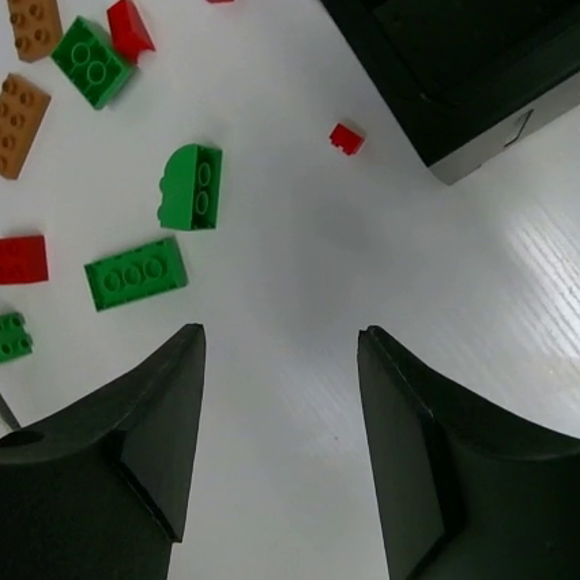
Prompt: If the green lego at (x=85, y=55) is dragged toward the green brick at (x=191, y=177), which side of the green lego at (x=85, y=55) leads, right or left?
Response: right

Prompt: With pixel columns counted from the left edge, is the red lego at (x=18, y=259)'s column minus the centre column positive or negative?
Response: negative

Prompt: From the camera's view, a person staring at the green brick at (x=191, y=177) hears 'look at the green lego at (x=85, y=55)'. Which way do they turn, left or right?
Response: left

Prompt: If the red lego at (x=18, y=259) were slid straight up to the top edge of the photo, would it still be in the right half?
Response: no

